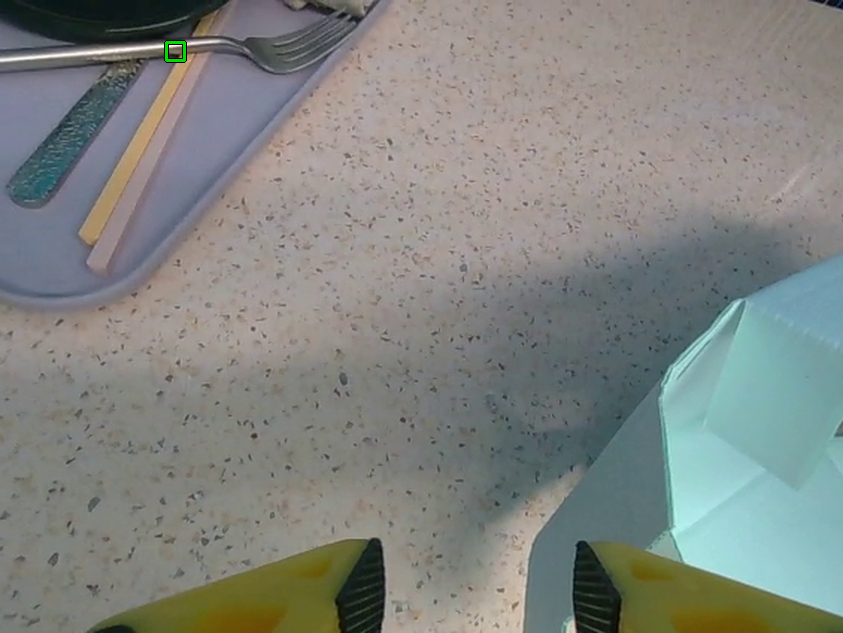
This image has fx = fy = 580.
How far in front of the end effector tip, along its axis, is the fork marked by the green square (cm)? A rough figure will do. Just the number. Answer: 24
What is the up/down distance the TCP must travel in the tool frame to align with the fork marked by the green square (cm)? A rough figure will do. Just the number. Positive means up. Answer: 8
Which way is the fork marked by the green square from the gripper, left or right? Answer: left
